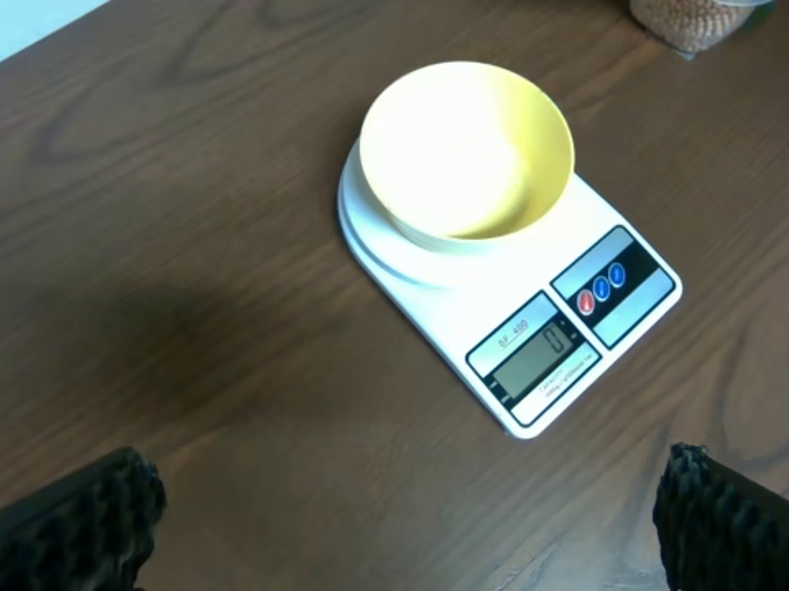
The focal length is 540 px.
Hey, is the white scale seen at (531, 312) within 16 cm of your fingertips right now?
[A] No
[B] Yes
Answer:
A
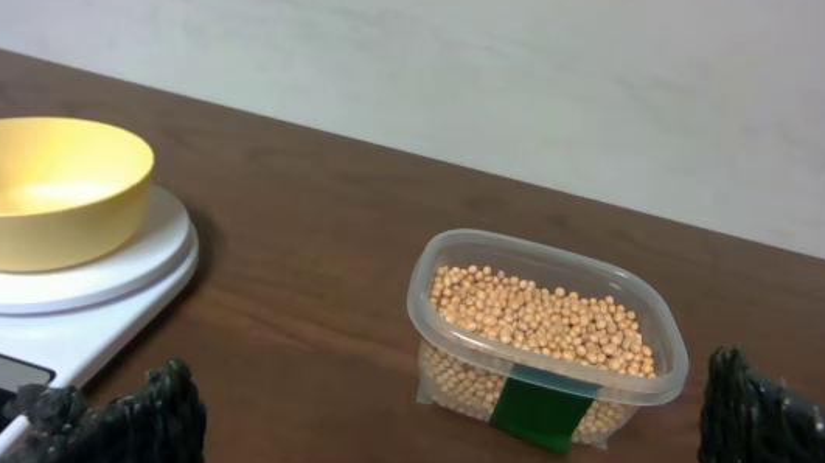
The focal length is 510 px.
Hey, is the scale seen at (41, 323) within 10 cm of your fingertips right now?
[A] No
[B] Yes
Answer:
A
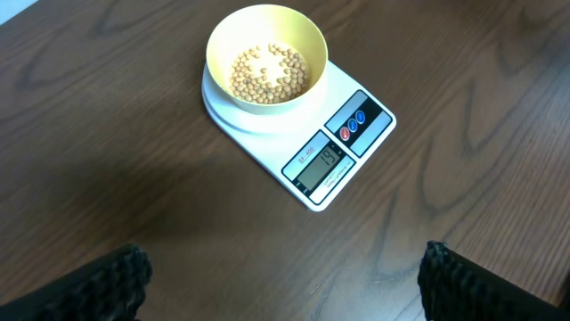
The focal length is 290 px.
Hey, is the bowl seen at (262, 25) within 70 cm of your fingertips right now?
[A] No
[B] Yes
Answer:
B
